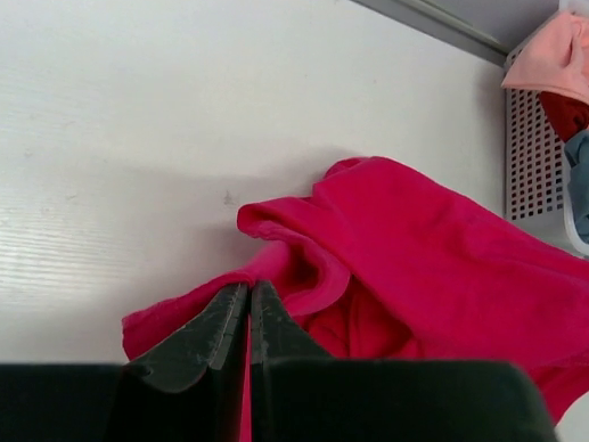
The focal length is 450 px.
Query: From where this photo was taken, how far away is pixel 149,7? Round it. Spell it out.
Result: thirty-nine centimetres
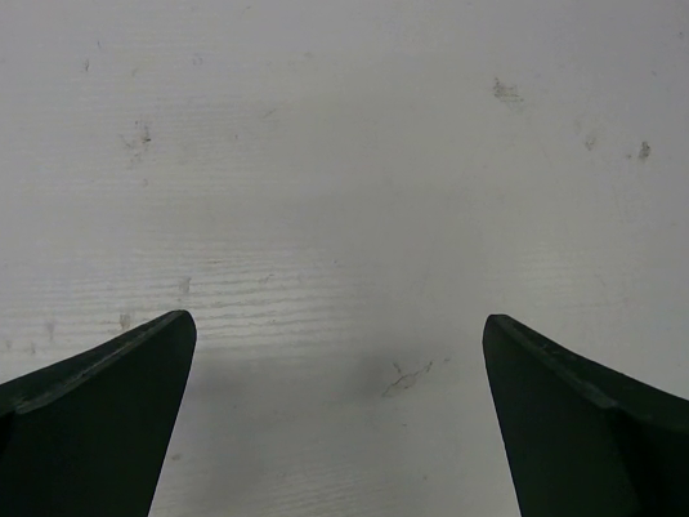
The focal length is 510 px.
Query: From where this photo was taken, how far away is pixel 407,124? Round it. Spell it out.
Result: twenty-six centimetres
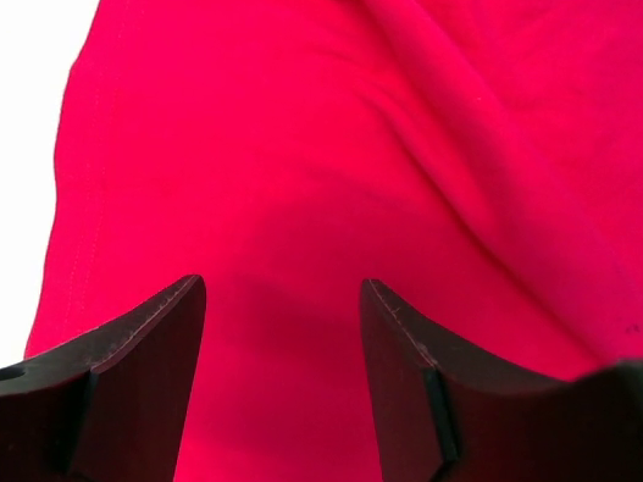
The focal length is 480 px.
Query: From where this photo was taken, how far away is pixel 9,239? Round it. Spell it out.
Result: twenty centimetres
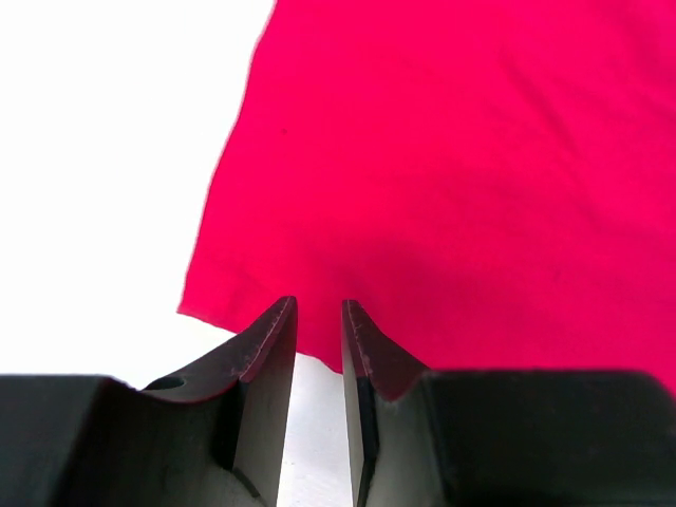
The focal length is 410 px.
Query: From where this photo was taken, how far away is pixel 201,32? Round it. Spell it out.
Result: twenty-one centimetres
